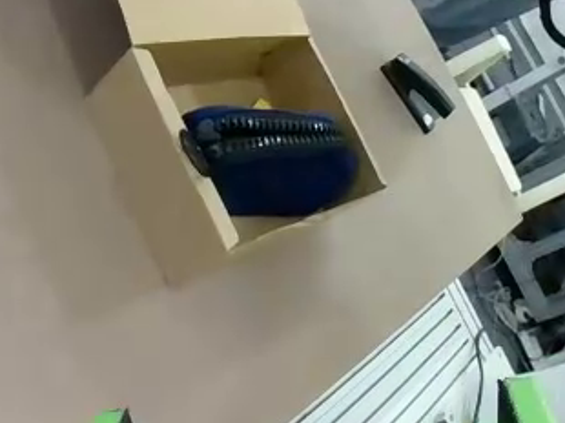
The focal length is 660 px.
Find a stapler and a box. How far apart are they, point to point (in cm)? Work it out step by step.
Stapler: at (418, 92), depth ≈ 93.6 cm
Box: at (215, 20), depth ≈ 58.0 cm
Gap across the image ≈ 24.4 cm
Depth gap = 93.6 − 58.0 = 35.6 cm
Straight-line distance = √(gap across the image² + depth gap²) = √(24.4² + 35.6²) = 43.2 cm
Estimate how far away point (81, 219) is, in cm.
50.9
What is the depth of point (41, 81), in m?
0.523
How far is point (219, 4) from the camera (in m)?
0.591
